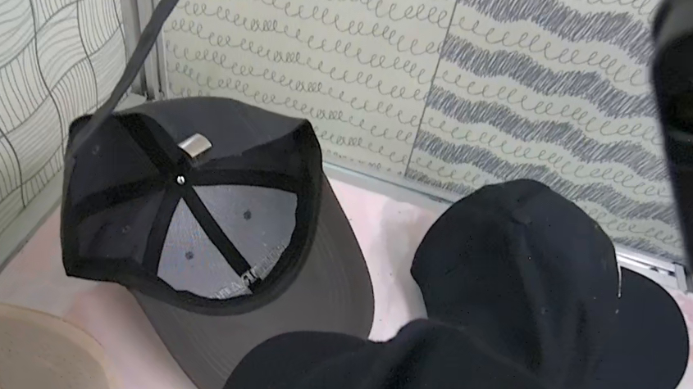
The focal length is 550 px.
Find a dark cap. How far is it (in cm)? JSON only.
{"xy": [519, 275], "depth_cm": 41.3}
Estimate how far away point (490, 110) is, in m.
0.590
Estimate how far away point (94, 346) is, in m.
0.384
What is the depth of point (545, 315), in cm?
39.8
